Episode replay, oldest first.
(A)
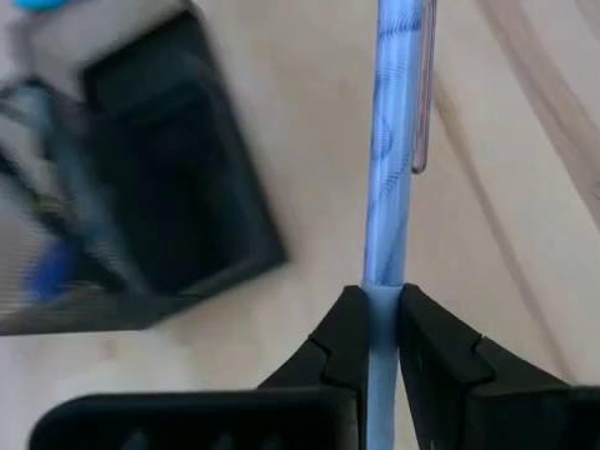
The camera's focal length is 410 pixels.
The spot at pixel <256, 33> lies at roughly 28 cm from the camera.
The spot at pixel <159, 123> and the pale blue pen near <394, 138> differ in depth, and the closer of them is the pale blue pen near <394, 138>.
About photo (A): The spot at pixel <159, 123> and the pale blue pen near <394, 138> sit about 23 cm from each other.
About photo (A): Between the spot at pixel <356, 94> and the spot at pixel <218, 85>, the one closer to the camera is the spot at pixel <356, 94>.
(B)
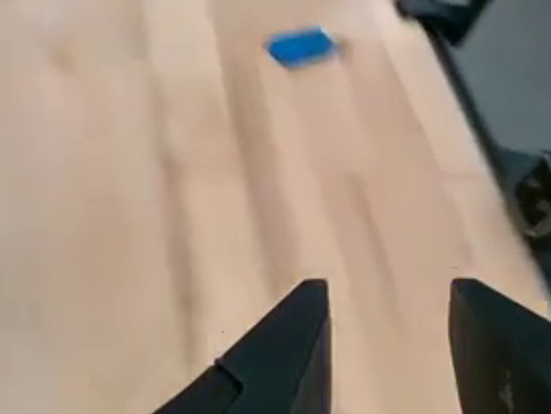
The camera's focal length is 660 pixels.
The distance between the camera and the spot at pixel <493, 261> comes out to 40 cm.
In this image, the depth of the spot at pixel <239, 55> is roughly 45 cm.
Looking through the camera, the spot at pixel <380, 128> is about 45 cm away.
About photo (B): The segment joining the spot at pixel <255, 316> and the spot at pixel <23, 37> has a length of 23 cm.
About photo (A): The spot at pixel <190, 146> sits 27 cm from the camera.
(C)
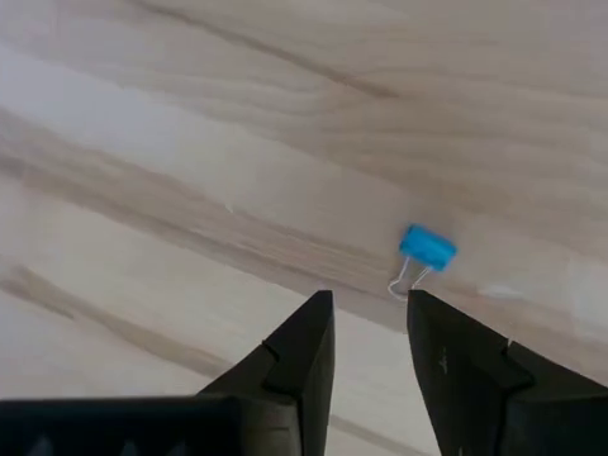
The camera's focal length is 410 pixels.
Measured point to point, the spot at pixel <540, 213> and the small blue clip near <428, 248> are 3 cm apart.
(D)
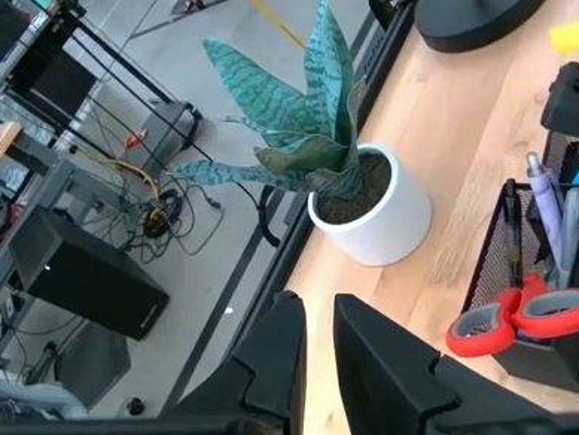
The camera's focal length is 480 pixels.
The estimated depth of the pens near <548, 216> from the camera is 29 cm.
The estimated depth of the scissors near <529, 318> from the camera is 23 cm.
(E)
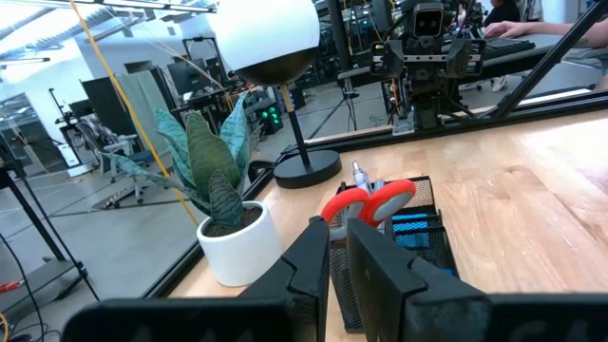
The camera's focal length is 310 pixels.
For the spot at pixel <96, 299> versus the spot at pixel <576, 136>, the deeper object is the spot at pixel <96, 299>.
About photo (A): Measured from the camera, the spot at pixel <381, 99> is 9 cm away.
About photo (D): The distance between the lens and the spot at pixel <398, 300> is 44 cm.
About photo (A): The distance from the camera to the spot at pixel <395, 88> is 9 cm.
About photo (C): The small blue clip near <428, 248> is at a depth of 12 cm.
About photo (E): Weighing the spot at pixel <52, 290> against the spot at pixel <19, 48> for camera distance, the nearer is the spot at pixel <52, 290>.
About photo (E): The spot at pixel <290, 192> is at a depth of 62 cm.
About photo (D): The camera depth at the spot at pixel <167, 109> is 299 cm.
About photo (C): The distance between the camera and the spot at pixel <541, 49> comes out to 10 cm.
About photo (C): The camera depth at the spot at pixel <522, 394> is 5 cm.
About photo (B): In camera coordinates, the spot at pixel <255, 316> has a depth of 33 cm.
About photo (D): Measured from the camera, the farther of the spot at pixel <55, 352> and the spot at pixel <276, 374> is the spot at pixel <55, 352>.
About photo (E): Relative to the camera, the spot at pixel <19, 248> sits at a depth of 302 cm.
